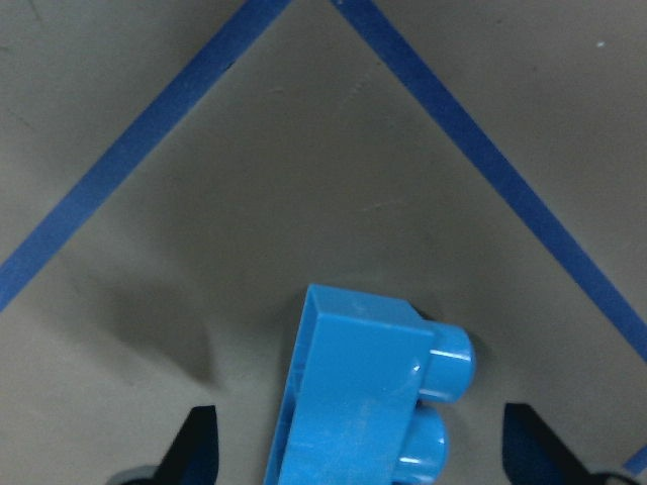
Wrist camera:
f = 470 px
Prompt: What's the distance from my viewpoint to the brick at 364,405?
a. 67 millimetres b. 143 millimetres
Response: b

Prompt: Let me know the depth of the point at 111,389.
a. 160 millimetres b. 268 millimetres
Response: a

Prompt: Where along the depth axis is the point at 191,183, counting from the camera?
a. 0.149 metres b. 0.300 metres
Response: a

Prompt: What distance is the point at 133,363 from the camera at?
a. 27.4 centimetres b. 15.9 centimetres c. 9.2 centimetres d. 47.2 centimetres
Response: b

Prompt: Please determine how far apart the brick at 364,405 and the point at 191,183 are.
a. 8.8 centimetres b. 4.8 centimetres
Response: a

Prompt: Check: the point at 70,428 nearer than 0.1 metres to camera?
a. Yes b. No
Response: b

